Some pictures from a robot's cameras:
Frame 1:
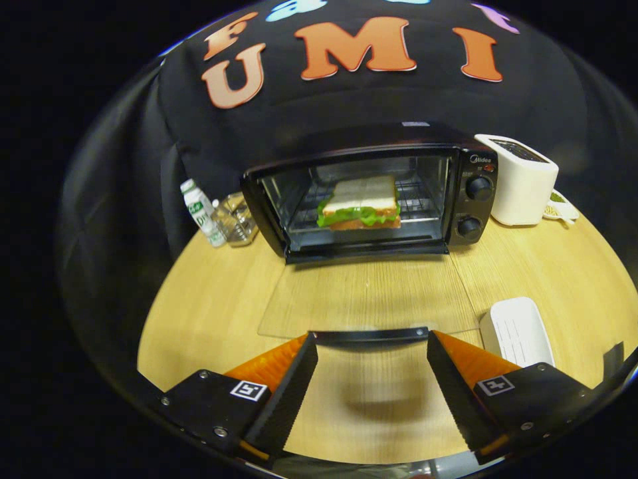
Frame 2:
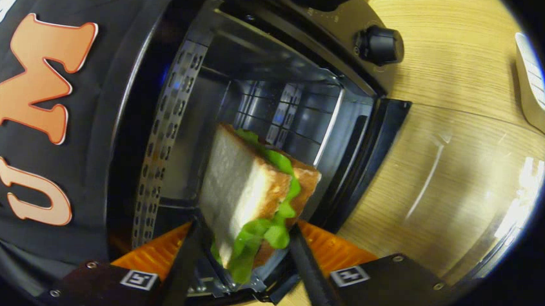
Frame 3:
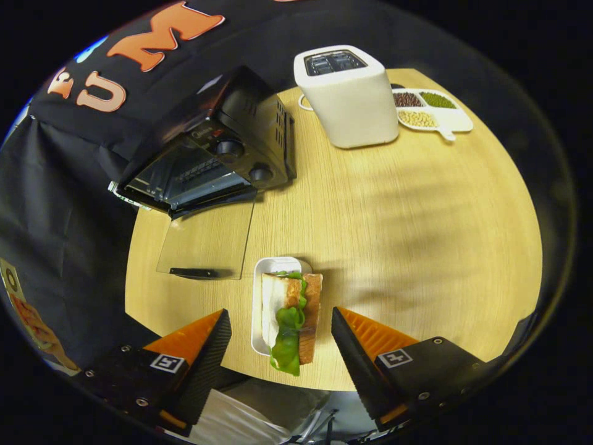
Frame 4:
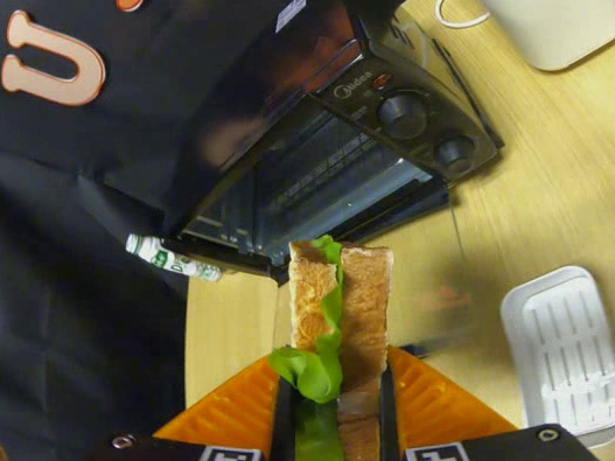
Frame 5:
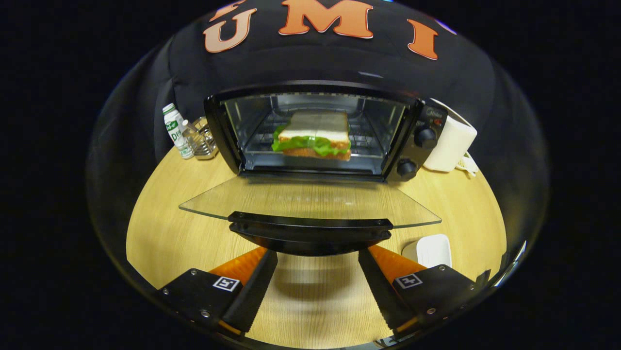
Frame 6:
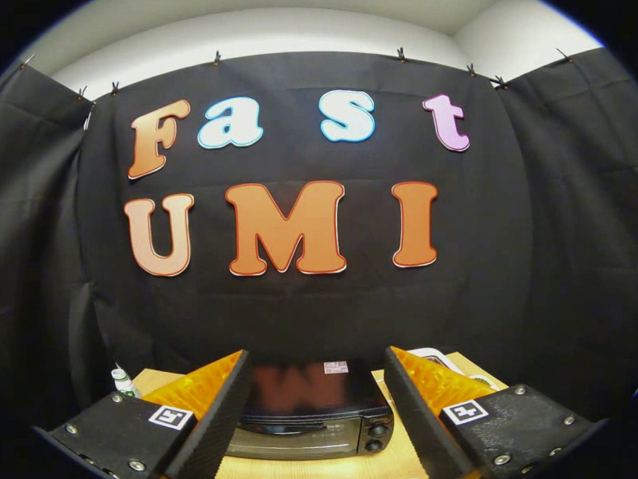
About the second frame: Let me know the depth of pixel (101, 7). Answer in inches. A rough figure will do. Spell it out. Nine inches
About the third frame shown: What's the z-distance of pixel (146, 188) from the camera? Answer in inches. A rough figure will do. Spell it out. Fourteen inches
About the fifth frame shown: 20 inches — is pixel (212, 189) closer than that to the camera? Yes
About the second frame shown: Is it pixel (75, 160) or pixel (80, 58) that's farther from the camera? Pixel (75, 160)
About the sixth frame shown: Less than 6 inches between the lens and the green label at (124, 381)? No
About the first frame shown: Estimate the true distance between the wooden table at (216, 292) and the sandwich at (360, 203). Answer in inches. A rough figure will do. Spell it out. Twelve inches
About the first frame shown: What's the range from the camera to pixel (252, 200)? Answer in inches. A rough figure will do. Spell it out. Eleven inches
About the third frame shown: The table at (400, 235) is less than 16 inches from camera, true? Yes
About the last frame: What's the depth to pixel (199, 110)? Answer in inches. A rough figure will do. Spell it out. Twenty-nine inches
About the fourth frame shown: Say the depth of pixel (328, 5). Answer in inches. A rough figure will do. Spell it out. Ten inches
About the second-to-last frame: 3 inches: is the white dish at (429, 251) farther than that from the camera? Yes
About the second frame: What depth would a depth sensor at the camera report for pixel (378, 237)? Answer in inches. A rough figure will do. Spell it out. Six inches
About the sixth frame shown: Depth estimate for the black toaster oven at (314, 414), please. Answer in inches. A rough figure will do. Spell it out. Eleven inches
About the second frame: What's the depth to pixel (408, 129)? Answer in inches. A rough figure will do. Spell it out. Six inches
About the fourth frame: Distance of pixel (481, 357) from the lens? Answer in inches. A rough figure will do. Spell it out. Eleven inches
